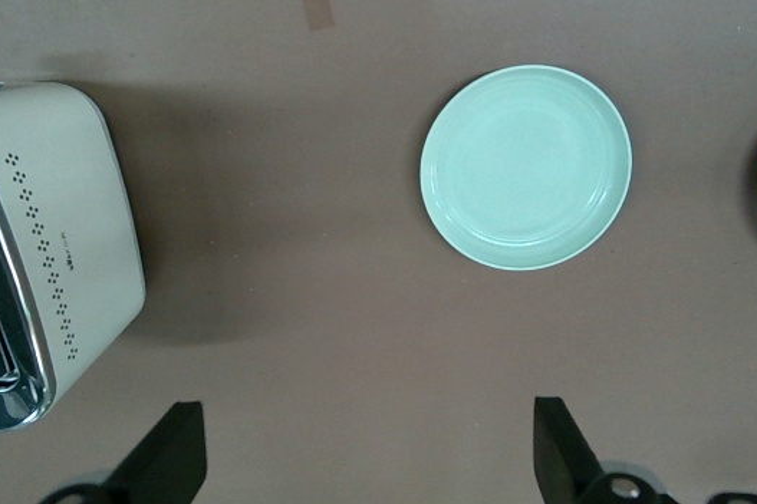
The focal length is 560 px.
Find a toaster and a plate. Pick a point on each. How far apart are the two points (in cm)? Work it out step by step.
Toaster: pixel (45, 282), depth ≈ 40.8 cm
Plate: pixel (526, 152), depth ≈ 53.4 cm
Gap in the image plane ≈ 39.6 cm
Depth gap = 53.4 - 40.8 = 12.6 cm
Straight-line distance = √(gap in the image plane² + depth gap²) = √(39.6² + 12.6²) = 41.6 cm
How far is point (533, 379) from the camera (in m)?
0.619
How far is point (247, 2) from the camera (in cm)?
49.9
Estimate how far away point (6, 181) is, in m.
0.381
